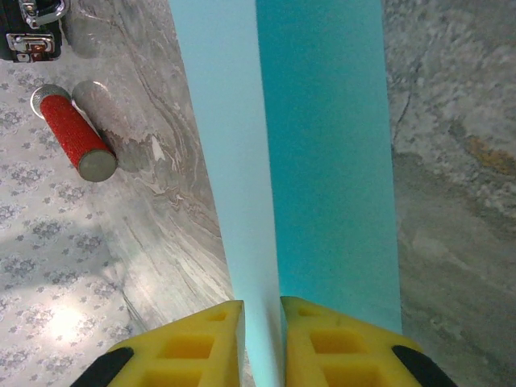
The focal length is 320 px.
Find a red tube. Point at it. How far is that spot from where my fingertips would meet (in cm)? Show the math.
Where the fingertips would meet: at (262, 313), depth ≈ 9.3 cm
Red tube: at (76, 141), depth ≈ 33.2 cm
Forward = object depth − fingertip depth = 33.2 − 9.3 = 23.9 cm
Right of the fingertips ≈ -19.4 cm
Down from the fingertips ≈ -9.1 cm
Distance = √(forward² + right² + down²) = √(23.9² + (-19.4)² + (-9.1)²) = 32.1 cm
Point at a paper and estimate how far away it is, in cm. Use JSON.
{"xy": [322, 145], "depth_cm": 9.3}
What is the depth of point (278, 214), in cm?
12.0
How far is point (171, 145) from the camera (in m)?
0.193
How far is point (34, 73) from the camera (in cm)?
62.0
